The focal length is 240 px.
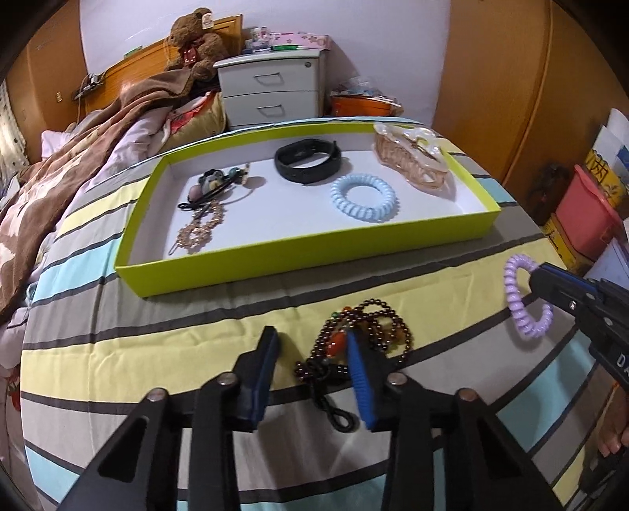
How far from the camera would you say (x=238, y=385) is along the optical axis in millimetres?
74

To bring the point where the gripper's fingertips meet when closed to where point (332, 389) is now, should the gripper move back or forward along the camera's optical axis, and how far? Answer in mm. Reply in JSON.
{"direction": "back", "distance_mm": 20}

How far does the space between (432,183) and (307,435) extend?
0.212 metres

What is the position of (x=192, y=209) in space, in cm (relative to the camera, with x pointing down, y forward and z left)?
(-5.2, 18.4, 10.0)

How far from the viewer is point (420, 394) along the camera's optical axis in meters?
0.066

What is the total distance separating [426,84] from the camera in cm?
91.7

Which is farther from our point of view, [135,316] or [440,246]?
[440,246]

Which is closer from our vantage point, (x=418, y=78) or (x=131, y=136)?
(x=131, y=136)

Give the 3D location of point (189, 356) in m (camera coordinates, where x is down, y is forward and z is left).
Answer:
(0.048, 0.118, 0.069)

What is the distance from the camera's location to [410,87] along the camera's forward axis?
0.956 metres

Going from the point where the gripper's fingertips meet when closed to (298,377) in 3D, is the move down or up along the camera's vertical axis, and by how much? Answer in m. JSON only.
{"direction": "down", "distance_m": 0.019}

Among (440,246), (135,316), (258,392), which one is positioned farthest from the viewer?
(440,246)

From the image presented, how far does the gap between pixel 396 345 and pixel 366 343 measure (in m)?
0.035

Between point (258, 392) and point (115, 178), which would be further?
point (115, 178)

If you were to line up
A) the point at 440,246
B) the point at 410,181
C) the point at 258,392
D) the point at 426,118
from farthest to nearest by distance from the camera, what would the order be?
the point at 426,118 → the point at 410,181 → the point at 440,246 → the point at 258,392

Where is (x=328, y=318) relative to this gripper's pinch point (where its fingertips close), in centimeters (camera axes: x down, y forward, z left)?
(-0.8, 0.0, -1.0)

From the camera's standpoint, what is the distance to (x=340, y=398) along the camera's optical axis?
4.25 inches

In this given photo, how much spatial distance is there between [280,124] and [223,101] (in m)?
0.740

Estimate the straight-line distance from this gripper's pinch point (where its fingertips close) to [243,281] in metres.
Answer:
0.053

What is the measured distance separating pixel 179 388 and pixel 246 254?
0.278 feet

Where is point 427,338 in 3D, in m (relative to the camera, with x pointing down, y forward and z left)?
(0.039, 0.124, -0.067)

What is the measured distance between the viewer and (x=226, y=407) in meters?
0.066

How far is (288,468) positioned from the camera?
0.087 m

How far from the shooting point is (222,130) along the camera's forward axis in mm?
832

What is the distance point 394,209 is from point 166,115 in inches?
35.21

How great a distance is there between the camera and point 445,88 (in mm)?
820

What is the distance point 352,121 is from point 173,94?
34.34 inches
